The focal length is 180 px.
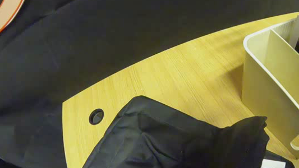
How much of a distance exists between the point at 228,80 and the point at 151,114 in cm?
25.6

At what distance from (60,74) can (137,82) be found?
0.27 meters

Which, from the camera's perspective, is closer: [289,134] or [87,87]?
[289,134]

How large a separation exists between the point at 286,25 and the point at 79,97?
2.268 ft

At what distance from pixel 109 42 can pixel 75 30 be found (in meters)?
0.12

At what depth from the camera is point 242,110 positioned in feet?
1.30

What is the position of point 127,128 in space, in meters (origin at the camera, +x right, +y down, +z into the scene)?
(-0.050, 0.102, 0.367)

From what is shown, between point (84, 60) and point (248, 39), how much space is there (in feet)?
1.51

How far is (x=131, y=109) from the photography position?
396 mm

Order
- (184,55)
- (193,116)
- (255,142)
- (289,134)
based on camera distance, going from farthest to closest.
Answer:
(184,55) → (193,116) → (289,134) → (255,142)

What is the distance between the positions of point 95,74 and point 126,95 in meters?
0.15

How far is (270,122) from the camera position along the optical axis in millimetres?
312

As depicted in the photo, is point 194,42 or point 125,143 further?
point 194,42

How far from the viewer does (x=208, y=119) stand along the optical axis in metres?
0.42

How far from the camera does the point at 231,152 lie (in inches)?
4.62

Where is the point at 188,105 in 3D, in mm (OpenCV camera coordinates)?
(103, 64, 467)

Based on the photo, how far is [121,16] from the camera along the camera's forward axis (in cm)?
45.3

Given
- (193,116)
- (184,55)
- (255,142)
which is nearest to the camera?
(255,142)

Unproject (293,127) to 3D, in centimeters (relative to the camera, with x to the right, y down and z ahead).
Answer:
(25.6, 8.6, 23.9)

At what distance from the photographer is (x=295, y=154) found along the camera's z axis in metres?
0.26

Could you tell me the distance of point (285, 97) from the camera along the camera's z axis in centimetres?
22.5

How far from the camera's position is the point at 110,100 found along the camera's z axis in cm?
58.0
